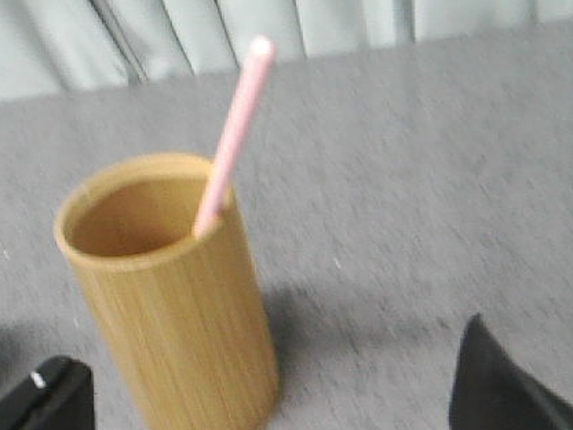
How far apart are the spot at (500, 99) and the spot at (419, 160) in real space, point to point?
around 4.0 inches
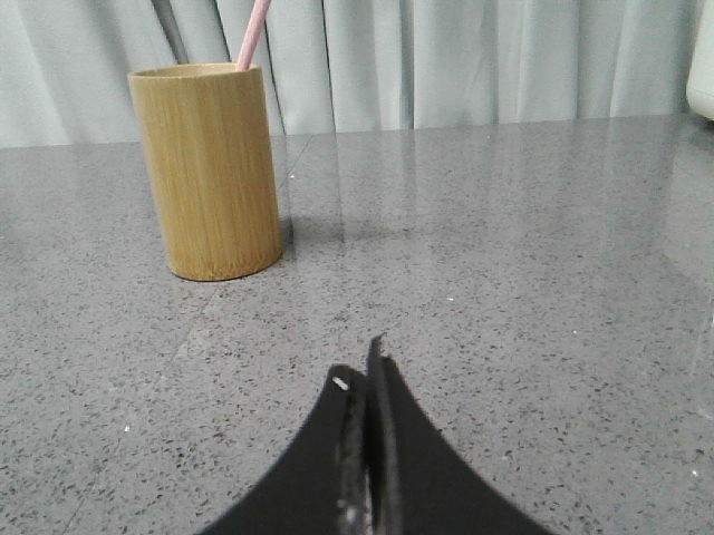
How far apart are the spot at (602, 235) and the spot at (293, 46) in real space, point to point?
around 19.1 inches
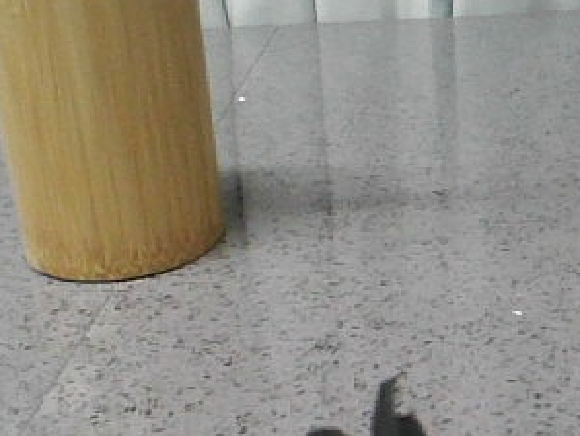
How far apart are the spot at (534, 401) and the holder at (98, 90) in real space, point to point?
around 7.1 inches
